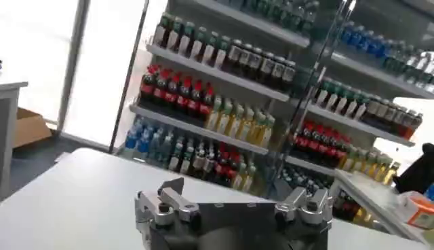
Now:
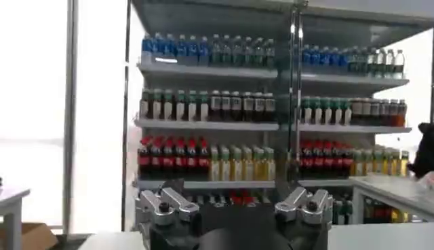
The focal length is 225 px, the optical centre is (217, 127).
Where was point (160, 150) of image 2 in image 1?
[165, 83]
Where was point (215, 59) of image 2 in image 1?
[251, 3]
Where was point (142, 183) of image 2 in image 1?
[139, 110]
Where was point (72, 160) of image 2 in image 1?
[76, 64]
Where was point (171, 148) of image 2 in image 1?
[177, 85]
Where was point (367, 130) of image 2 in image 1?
[372, 132]
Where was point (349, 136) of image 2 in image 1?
[352, 131]
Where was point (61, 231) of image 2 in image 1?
[55, 127]
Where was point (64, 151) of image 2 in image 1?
[69, 50]
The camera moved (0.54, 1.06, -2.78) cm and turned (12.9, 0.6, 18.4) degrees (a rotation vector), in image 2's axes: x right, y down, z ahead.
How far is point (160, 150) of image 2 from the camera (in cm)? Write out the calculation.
Same point in image 1: (165, 83)
Lens distortion: small
Corrected for the turn = (165, 83) rotated by (-12.9, -0.6, -18.4) degrees = (160, 152)
Shift in y = 152 - 150 = 2 px, too small to triangulate
Depth by eye: about 134.3 cm
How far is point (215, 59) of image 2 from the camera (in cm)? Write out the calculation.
Same point in image 1: (251, 3)
Lens distortion: small
Corrected for the turn = (251, 3) rotated by (-12.9, -0.6, -18.4) degrees = (216, 59)
Shift in x = 216 - 215 = 1 px, too small to triangulate
Depth by eye: about 144.5 cm
